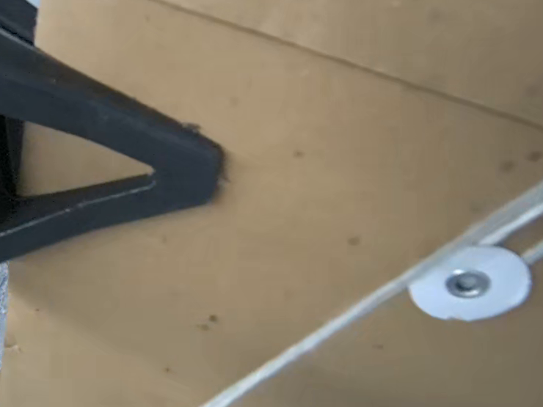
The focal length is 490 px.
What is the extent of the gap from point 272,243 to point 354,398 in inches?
2.47

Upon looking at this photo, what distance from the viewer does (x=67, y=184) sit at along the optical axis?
0.411 feet

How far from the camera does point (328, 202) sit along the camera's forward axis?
12.7 cm

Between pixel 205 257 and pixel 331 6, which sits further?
pixel 205 257

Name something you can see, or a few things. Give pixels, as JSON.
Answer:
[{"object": "white string", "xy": [290, 356]}]

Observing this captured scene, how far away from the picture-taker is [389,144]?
0.387 ft

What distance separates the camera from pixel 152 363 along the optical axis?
0.564ft

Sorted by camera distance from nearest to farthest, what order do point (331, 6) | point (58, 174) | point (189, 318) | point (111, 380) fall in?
point (331, 6)
point (58, 174)
point (189, 318)
point (111, 380)

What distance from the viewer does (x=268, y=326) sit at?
0.509 ft

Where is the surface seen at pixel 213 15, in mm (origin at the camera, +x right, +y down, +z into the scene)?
(-12, -35, 100)

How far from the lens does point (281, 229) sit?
5.22 inches

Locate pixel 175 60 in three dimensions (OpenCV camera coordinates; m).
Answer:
(-0.020, -0.029, 0.106)

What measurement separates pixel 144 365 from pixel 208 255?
0.196 ft

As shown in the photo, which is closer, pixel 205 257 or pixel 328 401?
pixel 205 257

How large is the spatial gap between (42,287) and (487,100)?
0.12 meters

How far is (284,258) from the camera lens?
139 mm

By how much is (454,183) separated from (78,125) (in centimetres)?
8.1

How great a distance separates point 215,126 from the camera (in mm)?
116
